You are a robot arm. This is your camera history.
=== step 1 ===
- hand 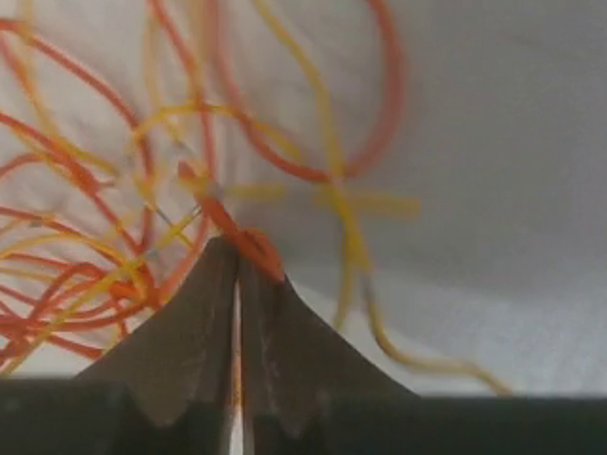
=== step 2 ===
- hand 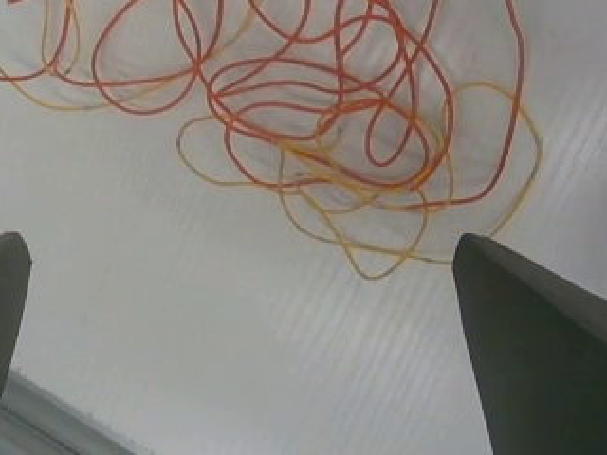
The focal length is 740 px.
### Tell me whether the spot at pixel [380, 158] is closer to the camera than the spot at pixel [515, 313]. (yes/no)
no

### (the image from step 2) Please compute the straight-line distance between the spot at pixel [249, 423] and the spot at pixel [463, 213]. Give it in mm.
roughly 141mm

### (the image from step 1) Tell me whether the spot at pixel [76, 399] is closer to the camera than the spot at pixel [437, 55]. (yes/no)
yes

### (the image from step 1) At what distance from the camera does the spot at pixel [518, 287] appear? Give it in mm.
roughly 131mm

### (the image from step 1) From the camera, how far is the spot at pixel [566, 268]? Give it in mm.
roughly 125mm

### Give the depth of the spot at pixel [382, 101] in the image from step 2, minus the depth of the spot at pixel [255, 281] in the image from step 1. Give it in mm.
187mm

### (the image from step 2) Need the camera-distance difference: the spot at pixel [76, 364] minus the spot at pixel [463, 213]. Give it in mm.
roughly 57mm

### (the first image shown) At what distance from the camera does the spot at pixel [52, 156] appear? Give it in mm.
roughly 169mm

